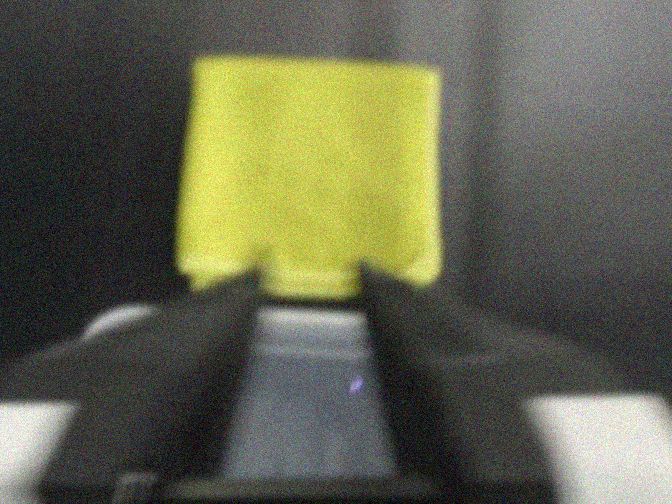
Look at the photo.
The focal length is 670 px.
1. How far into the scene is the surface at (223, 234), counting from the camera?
About 38.5 centimeters.
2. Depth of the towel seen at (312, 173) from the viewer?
About 39.9 centimeters.
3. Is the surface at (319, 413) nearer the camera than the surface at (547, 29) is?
Yes.
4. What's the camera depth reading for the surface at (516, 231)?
About 44.0 centimeters.
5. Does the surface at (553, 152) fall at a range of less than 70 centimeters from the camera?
Yes.
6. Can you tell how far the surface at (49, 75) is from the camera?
About 44.9 centimeters.
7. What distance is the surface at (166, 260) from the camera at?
About 41.7 centimeters.
